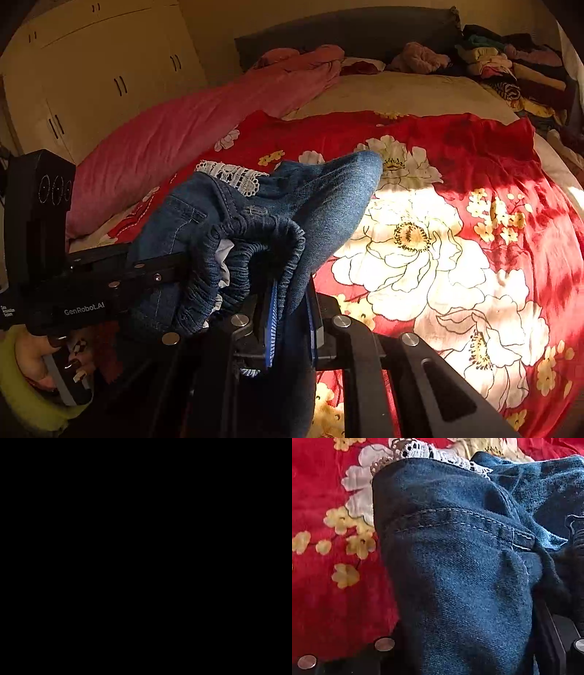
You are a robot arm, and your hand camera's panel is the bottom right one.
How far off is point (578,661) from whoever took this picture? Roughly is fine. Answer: Looking through the camera, point (578,661) is about 7 centimetres away.
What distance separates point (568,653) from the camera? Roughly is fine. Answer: Point (568,653) appears at a camera distance of 7 centimetres.
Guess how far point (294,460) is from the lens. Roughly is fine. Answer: The camera sees point (294,460) at a depth of 25 centimetres.
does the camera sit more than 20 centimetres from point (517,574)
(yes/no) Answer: No.
